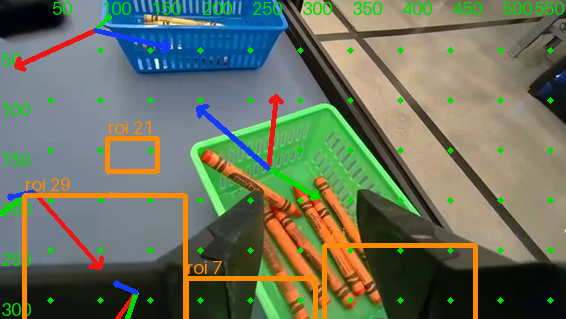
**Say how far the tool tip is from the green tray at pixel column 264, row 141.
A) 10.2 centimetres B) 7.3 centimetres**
A

